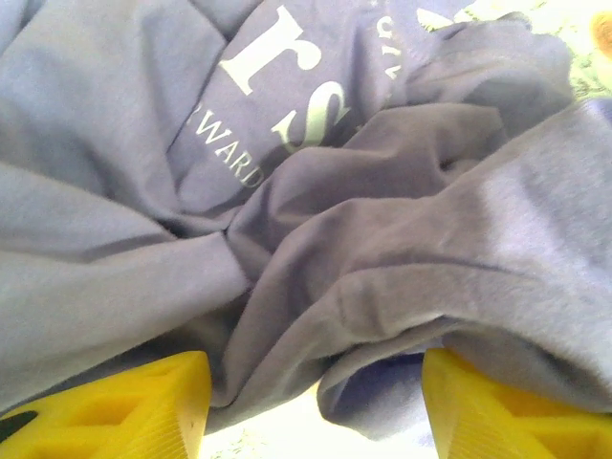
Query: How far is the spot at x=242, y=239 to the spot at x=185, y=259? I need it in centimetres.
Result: 3.5
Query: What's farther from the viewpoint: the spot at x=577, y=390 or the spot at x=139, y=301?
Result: spot at x=139, y=301
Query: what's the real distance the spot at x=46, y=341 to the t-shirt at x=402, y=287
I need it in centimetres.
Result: 7.9
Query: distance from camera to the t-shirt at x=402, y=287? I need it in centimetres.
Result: 7.3
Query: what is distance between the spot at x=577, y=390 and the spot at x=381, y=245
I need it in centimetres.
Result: 4.2
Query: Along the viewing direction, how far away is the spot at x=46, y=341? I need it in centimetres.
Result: 8.3
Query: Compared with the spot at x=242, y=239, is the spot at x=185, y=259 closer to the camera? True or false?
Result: True.
